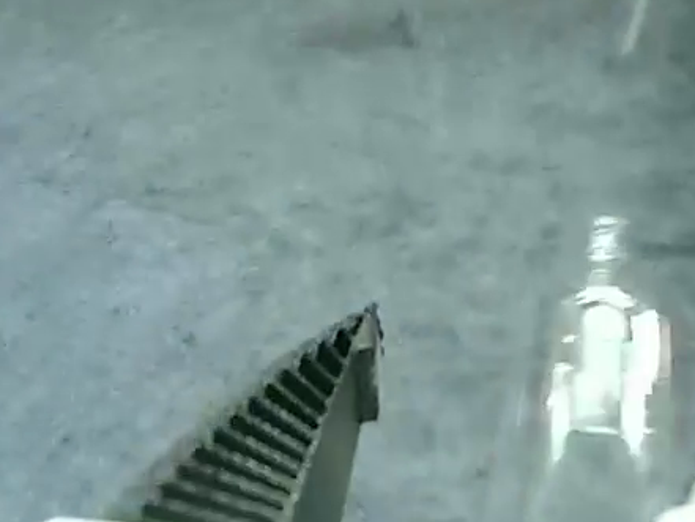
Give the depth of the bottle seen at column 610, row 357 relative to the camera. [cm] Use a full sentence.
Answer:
The bottle seen at column 610, row 357 sits 18.4 centimeters from the camera.
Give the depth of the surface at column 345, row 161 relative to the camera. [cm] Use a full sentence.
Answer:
The surface at column 345, row 161 sits 22.9 centimeters from the camera.
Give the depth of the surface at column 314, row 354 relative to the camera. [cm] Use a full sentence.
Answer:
The surface at column 314, row 354 sits 11.7 centimeters from the camera.
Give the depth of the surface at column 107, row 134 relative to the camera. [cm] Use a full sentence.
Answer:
The surface at column 107, row 134 sits 24.7 centimeters from the camera.
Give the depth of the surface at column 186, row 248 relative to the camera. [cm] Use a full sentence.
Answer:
The surface at column 186, row 248 sits 21.8 centimeters from the camera.
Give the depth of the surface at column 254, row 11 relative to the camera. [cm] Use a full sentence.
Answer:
The surface at column 254, row 11 sits 27.4 centimeters from the camera.
